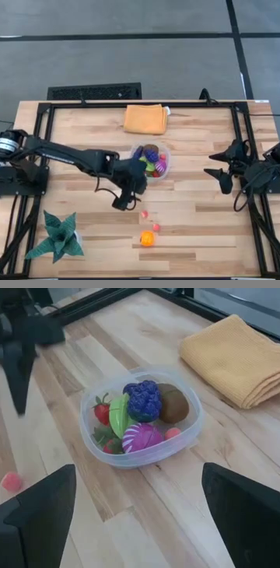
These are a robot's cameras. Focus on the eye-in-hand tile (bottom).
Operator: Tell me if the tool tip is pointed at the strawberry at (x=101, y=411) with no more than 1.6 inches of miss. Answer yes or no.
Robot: no
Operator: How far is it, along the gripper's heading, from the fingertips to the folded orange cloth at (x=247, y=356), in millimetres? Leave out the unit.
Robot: 341
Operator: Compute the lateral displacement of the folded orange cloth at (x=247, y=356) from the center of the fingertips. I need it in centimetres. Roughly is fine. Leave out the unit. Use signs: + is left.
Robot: -21
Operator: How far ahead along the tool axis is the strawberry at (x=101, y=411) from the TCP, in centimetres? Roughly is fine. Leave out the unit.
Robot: 29
